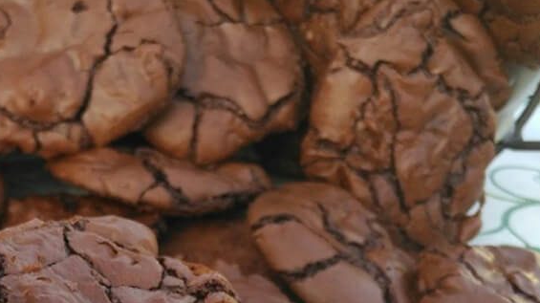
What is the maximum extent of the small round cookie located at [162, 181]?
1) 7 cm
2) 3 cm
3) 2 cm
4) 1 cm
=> 1
